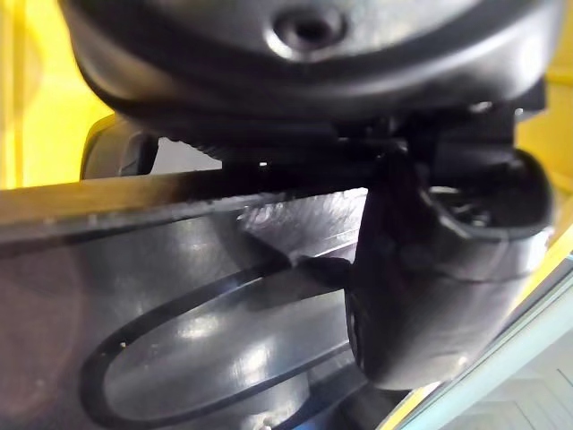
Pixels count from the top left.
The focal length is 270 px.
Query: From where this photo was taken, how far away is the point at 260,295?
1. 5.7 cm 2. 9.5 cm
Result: 2. 9.5 cm
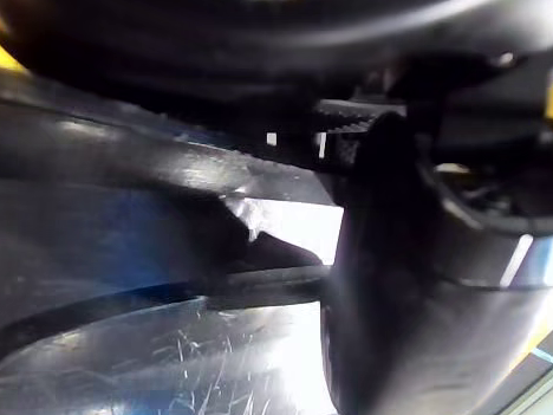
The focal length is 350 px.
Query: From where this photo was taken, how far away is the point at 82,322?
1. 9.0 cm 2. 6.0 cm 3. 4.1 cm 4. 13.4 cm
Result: 1. 9.0 cm
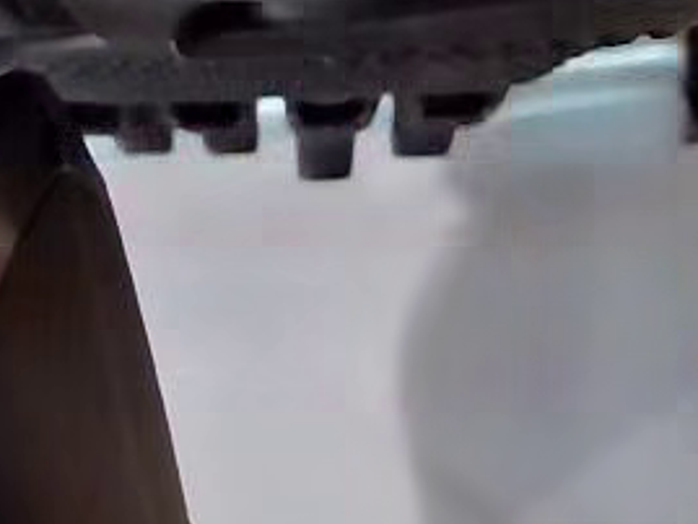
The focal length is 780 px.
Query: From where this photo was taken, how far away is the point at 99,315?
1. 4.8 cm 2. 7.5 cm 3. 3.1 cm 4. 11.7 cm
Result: 2. 7.5 cm
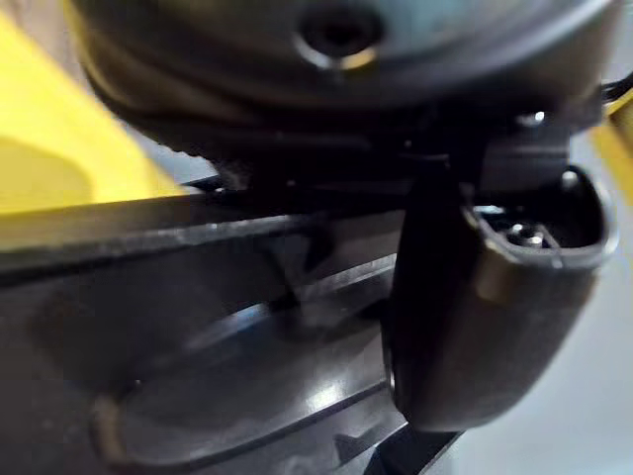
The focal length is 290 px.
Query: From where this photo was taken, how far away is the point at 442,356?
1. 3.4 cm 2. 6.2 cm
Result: 2. 6.2 cm
